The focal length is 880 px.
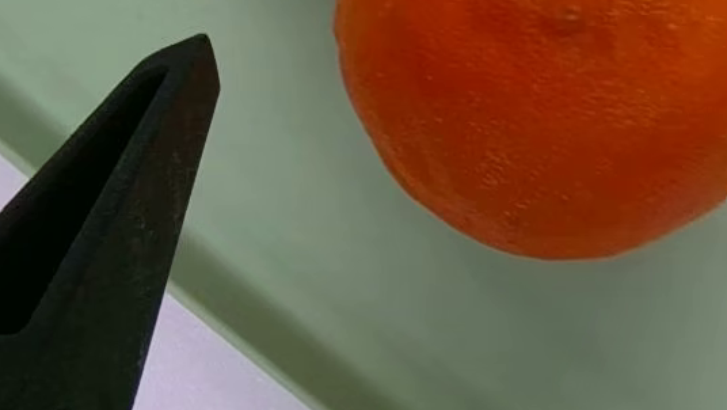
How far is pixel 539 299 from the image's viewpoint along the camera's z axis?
0.640ft

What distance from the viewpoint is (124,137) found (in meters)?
0.10

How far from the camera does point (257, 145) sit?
20.1 centimetres

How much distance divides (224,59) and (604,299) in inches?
3.90

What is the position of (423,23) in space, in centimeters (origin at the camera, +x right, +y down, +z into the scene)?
(0.8, -2.4, 11.7)

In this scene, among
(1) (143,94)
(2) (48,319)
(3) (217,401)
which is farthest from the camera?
(3) (217,401)

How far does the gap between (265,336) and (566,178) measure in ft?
0.36

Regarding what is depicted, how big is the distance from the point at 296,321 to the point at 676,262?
0.09 metres

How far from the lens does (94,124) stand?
0.10 m

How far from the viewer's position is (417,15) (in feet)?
0.39

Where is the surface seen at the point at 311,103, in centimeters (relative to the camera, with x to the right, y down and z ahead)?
(-1.1, -2.3, 19.6)

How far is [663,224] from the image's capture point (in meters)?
0.12

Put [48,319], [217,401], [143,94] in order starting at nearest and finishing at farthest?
[48,319]
[143,94]
[217,401]

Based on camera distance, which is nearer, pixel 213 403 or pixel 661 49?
pixel 661 49

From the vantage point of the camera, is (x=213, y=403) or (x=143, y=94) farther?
(x=213, y=403)

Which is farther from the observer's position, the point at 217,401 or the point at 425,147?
the point at 217,401

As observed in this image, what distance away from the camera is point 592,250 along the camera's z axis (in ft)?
0.41

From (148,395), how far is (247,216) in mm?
53

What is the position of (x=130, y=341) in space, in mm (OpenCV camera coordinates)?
(-23, 14, 96)

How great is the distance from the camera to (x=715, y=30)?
0.11m

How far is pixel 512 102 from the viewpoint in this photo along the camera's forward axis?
0.11 m

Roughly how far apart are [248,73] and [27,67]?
0.172ft

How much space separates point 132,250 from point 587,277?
0.12m
